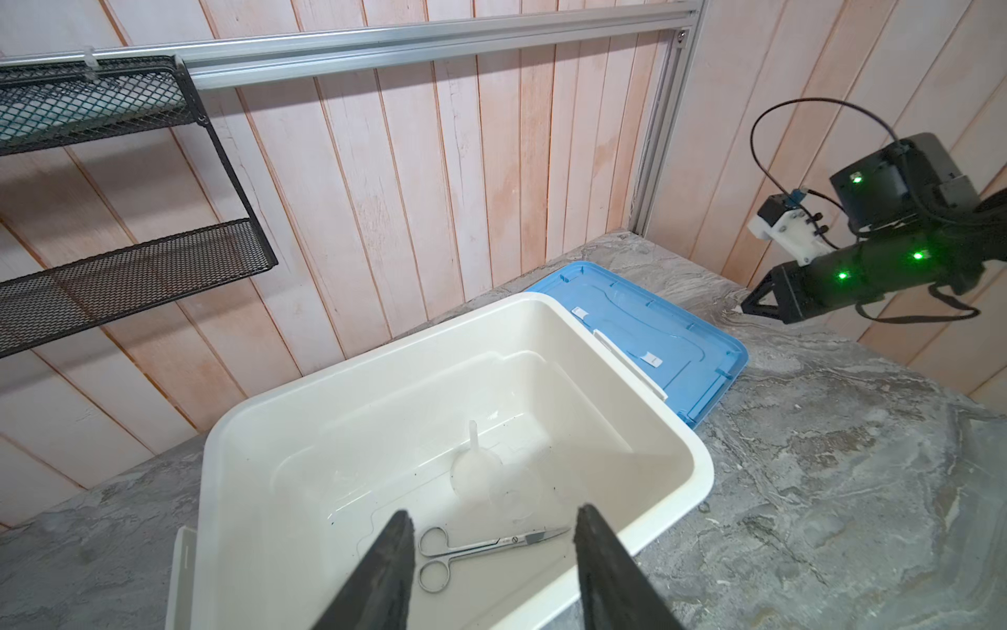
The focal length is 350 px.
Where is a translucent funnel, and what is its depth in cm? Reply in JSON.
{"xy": [473, 463], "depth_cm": 43.0}
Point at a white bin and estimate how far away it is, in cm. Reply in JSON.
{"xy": [703, 469], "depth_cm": 24.4}
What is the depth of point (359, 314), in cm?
53.9
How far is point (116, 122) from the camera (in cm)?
21.1
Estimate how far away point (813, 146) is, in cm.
56.6
